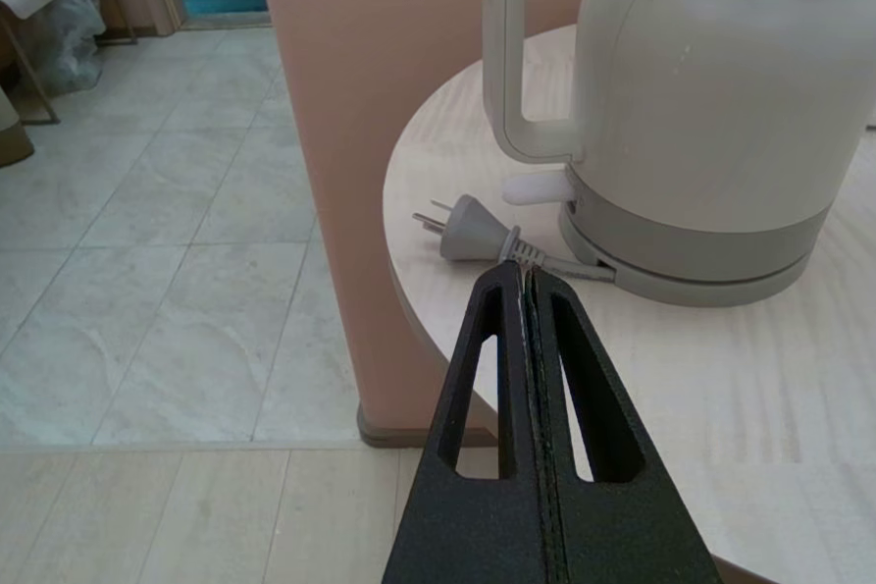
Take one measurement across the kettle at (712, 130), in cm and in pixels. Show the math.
True size ≈ 16.4 cm
Edge pixels: (492, 130), (863, 130)
Apparent size = 863 - 492 = 371 px
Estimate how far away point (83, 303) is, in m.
1.429
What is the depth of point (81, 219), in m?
1.653
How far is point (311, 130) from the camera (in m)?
0.741
